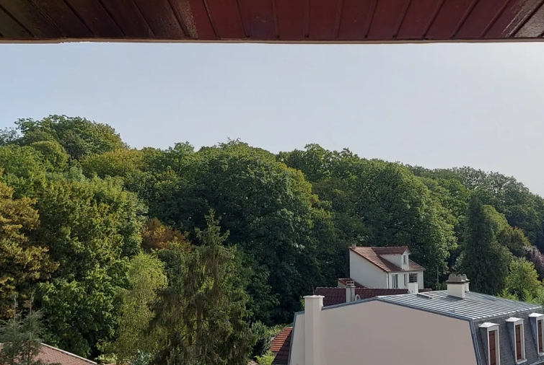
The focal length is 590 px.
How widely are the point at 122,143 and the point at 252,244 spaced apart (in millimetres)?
14311

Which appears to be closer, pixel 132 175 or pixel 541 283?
pixel 132 175

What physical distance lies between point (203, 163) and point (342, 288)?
10997mm

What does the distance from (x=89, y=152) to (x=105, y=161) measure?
3998mm

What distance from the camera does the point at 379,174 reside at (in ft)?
112

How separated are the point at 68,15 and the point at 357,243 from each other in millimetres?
29604

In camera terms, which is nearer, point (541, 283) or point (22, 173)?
point (22, 173)

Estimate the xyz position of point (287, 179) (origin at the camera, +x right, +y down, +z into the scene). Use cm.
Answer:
(79, -12, 2928)

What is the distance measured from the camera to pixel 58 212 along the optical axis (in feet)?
67.3

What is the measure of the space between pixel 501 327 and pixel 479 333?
1.12 metres

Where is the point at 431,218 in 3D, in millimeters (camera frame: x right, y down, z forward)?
(9025, 2033, 32706)

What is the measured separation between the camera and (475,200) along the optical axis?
33101mm

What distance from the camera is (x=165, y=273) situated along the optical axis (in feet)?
69.3

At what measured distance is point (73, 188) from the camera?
21.3 metres

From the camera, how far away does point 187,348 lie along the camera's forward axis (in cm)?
1340

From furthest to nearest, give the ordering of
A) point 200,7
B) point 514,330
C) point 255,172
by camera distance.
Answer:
point 255,172, point 514,330, point 200,7

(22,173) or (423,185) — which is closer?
(22,173)

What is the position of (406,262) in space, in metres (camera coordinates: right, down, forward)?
(5.68, 3.37, 24.41)

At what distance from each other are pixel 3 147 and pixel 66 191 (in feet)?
25.5

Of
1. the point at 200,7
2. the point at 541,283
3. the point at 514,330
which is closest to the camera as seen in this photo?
the point at 200,7

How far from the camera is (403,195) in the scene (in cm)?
3268

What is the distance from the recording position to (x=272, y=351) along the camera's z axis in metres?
19.8

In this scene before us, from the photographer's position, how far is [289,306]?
89.1 ft
